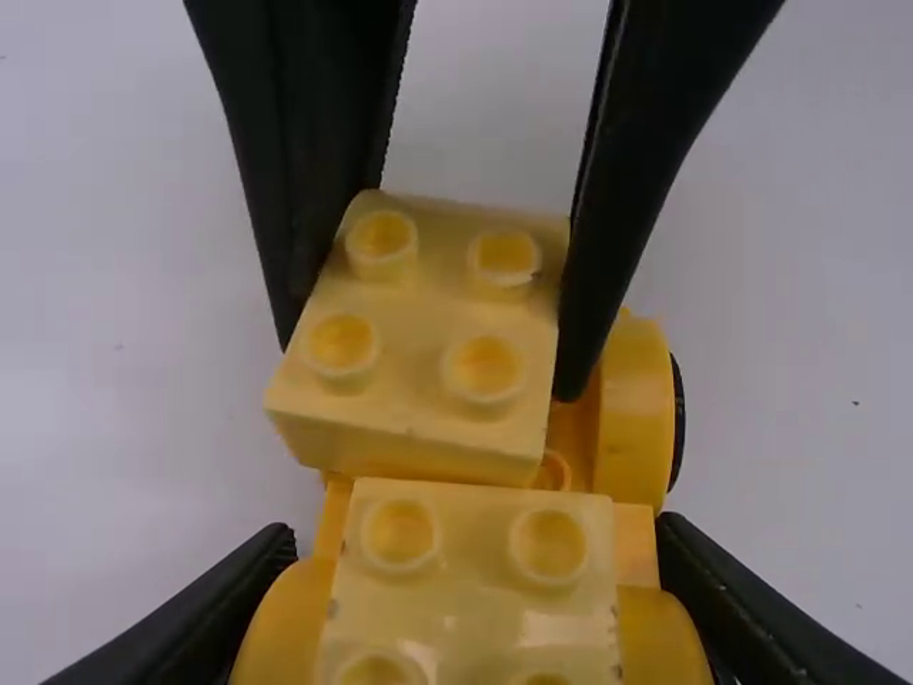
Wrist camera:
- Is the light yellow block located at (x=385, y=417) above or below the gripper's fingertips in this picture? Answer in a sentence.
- The light yellow block located at (x=385, y=417) appears above the gripper's fingertips in the picture.
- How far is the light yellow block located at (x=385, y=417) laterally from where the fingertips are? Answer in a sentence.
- Seen from the wrist camera, the light yellow block located at (x=385, y=417) is offset from the fingertips by 10 mm to the left.
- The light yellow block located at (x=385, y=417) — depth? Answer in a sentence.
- The light yellow block located at (x=385, y=417) lies at roughly 64 mm from the camera.
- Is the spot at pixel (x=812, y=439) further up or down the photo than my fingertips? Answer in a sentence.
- In the photo, the spot at pixel (x=812, y=439) appears further up.
